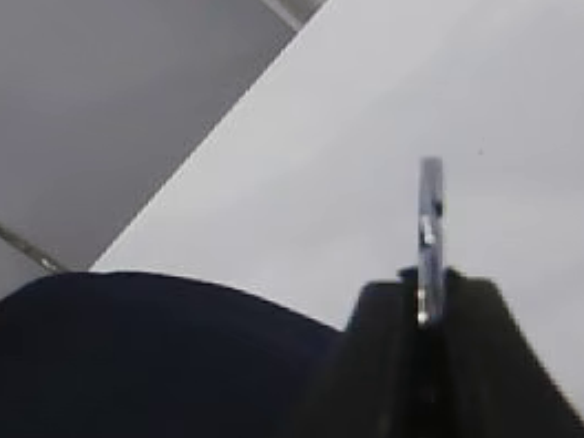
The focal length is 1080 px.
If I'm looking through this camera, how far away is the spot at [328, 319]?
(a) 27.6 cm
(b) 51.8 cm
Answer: b
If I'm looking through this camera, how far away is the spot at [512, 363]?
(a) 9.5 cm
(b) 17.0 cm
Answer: a
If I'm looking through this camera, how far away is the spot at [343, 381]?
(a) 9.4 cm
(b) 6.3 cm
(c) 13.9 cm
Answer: a
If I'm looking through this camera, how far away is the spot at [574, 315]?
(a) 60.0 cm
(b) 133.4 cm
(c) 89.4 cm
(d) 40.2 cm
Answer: d
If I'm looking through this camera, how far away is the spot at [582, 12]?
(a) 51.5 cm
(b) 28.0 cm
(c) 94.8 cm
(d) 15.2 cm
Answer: a
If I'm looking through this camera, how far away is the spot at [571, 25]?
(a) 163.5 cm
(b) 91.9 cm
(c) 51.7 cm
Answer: c
